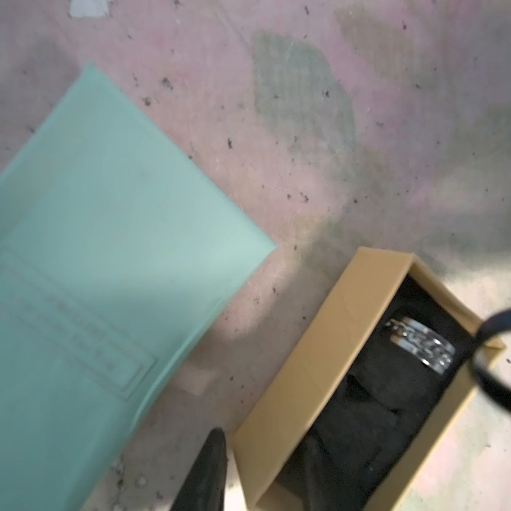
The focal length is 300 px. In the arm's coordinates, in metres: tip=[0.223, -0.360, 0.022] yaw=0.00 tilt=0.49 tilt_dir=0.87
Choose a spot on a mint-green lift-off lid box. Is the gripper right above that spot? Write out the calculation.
Mint-green lift-off lid box: pixel (6, 372)
Where the gripper would land: (262, 431)
Gap right in the image ≈ -0.056 m
Gap up in the image ≈ 0.035 m
Image right, in the arm's axes = (cos(yaw), sin(yaw)) = (cos(0.00), sin(0.00)) = (1.000, 0.000)
Image up, in the arm's axes = (-sin(yaw), cos(yaw)) = (0.000, 1.000)
Move = gap right * image right + gap up * image up = -0.056 * (1.000, 0.000) + 0.035 * (0.000, 1.000) = (-0.056, 0.035) m
New position = tip + move = (0.223, -0.360) + (-0.056, 0.035) = (0.167, -0.325) m
Distance to move = sqrt((-0.056)^2 + 0.035^2) = 0.066 m
Lined up (within 0.02 m)? 0.066 >= 0.02, so no
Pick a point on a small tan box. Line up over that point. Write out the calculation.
Small tan box: pixel (276, 425)
Where the gripper would land: (262, 431)
Gap right in the image ≈ 0.002 m
Gap up in the image ≈ 0.006 m
Image right, in the arm's axes = (cos(yaw), sin(yaw)) = (cos(0.00), sin(0.00)) = (1.000, 0.000)
Image up, in the arm's axes = (-sin(yaw), cos(yaw)) = (0.000, 1.000)
Move = gap right * image right + gap up * image up = 0.002 * (1.000, 0.000) + 0.006 * (0.000, 1.000) = (0.002, 0.006) m
New position = tip + move = (0.223, -0.360) + (0.002, 0.006) = (0.225, -0.354) m
Distance to move = sqrt(0.002^2 + 0.006^2) = 0.006 m
Already lined up (within 0.02 m)? 0.006 < 0.02, so yes
